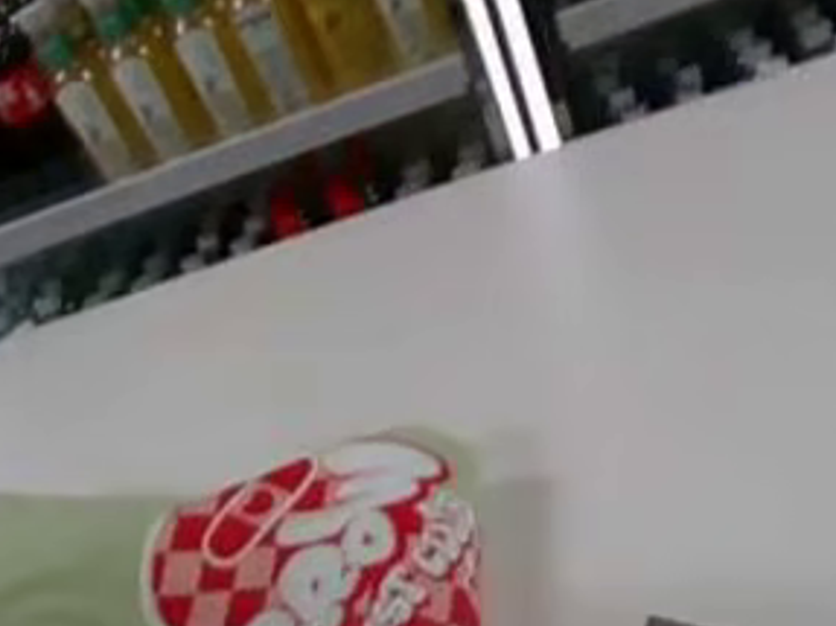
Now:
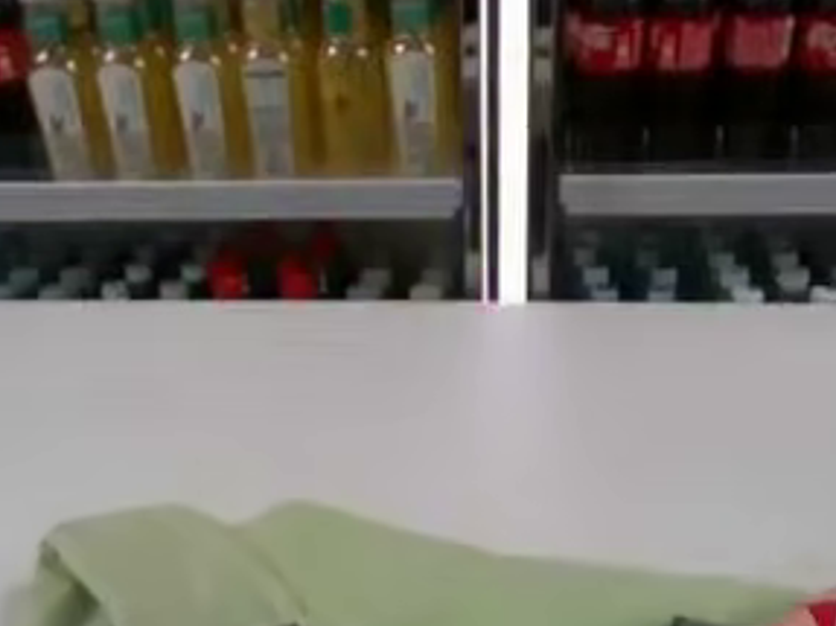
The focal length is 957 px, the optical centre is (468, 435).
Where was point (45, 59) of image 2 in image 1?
[63, 77]
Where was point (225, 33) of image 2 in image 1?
out of view
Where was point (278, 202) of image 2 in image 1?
[304, 134]
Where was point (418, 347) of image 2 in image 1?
[443, 224]
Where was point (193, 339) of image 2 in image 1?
[261, 279]
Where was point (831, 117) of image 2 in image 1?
out of view
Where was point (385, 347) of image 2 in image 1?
[417, 233]
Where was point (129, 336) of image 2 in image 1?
[210, 294]
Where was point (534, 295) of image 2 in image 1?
[565, 138]
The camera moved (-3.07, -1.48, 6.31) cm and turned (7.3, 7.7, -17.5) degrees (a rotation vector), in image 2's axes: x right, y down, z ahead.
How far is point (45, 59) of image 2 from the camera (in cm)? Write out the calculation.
Match in image 1: (63, 77)
Lens distortion: small
With the camera's turn undone = (63, 77) rotated by (-7.3, -7.7, 17.5) degrees = (41, 68)
Disparity in y = 68 - 59 = 9 px, too small to triangulate
Estimated depth ≈ 95.2 cm
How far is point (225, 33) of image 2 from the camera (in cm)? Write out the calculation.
Match in image 1: out of view, so can't triangulate
Estimated depth ≈ 95.2 cm
